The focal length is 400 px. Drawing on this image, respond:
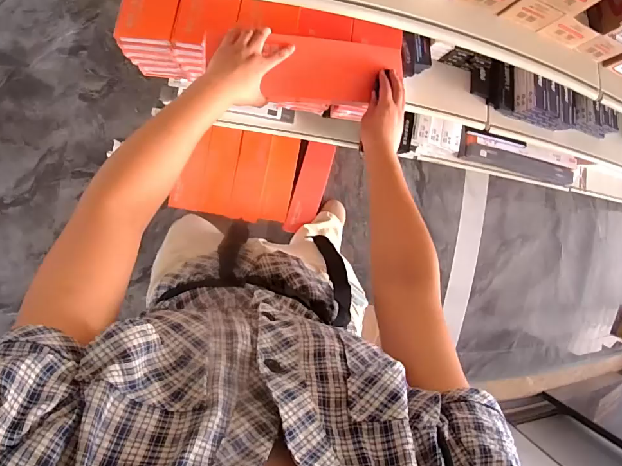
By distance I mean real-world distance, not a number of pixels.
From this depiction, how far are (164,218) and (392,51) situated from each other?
3.270 feet

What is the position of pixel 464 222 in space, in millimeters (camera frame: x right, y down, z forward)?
(673, -24, 1633)

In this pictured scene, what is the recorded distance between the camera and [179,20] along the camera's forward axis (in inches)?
21.21

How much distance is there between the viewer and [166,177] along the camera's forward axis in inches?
15.53

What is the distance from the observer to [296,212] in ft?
4.66

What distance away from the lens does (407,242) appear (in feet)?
1.51

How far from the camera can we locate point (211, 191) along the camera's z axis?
1317mm

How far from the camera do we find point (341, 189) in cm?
148.8

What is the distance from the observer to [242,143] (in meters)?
1.31

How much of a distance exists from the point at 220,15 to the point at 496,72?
0.75m

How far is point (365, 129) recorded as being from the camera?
0.59 m

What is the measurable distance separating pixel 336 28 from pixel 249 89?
265mm

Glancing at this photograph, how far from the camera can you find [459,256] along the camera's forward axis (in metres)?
1.64

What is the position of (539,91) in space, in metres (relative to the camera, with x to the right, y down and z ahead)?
(0.615, -0.323, 0.853)

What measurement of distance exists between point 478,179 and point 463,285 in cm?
46.3

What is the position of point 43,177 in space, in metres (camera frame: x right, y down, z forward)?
(-1.001, -0.180, 1.230)
